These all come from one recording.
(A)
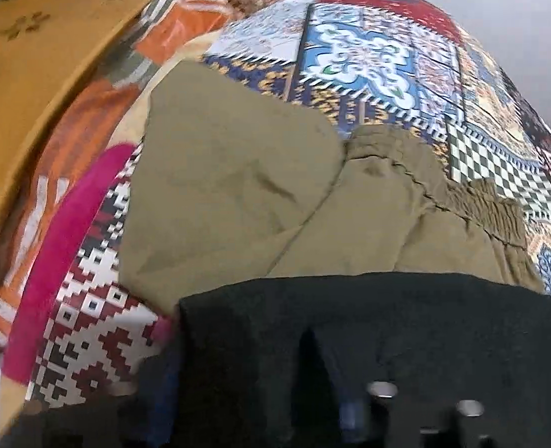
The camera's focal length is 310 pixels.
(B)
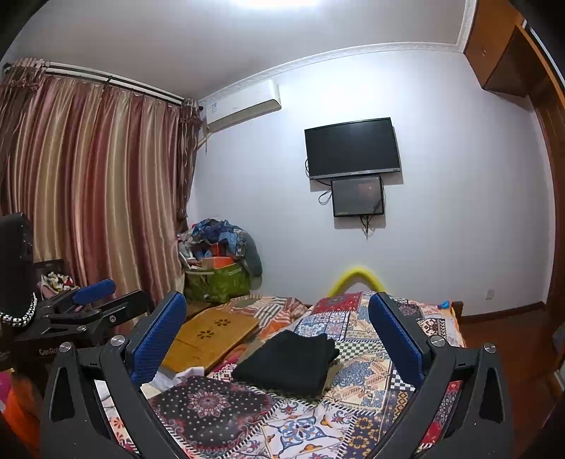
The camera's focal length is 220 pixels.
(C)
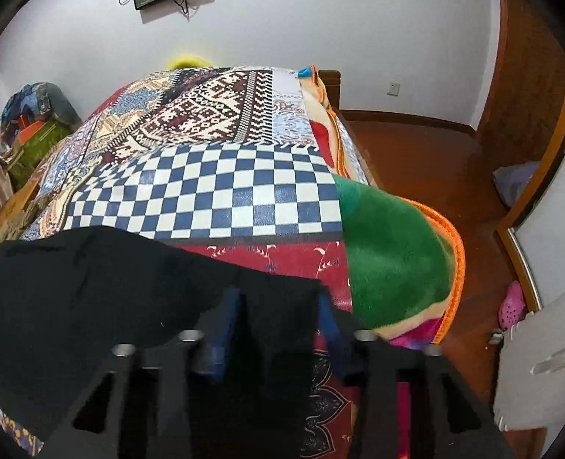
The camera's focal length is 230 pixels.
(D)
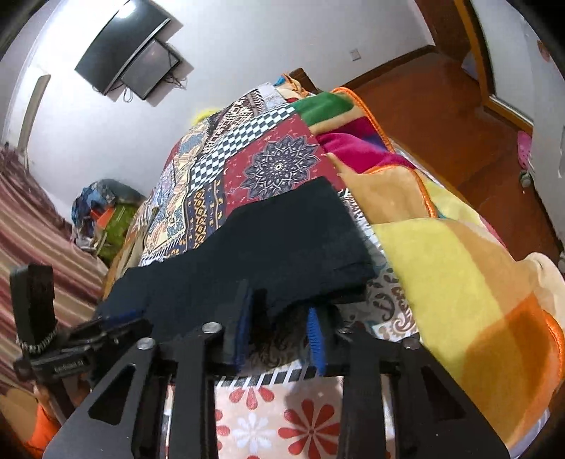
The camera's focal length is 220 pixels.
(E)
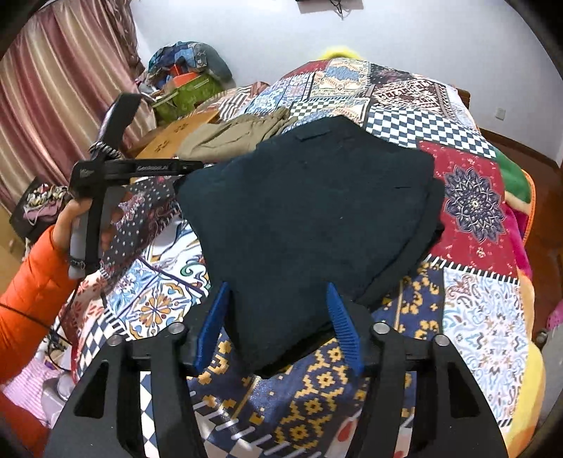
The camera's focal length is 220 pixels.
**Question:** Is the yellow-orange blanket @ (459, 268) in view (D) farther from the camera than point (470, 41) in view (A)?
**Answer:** No

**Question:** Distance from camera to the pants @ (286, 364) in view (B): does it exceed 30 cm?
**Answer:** Yes

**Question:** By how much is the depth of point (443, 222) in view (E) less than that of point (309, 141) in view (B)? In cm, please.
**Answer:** 144.8 cm

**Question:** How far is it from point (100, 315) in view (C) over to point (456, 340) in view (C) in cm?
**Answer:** ~92.1 cm

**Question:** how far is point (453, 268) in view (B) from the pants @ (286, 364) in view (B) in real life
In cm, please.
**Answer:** ~157.7 cm

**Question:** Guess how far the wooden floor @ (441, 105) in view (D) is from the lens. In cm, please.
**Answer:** ~80.0 cm

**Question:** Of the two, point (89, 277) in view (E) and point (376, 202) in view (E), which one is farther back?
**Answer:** Point (89, 277) in view (E)

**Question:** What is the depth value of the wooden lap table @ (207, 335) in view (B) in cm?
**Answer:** ~88.5 cm

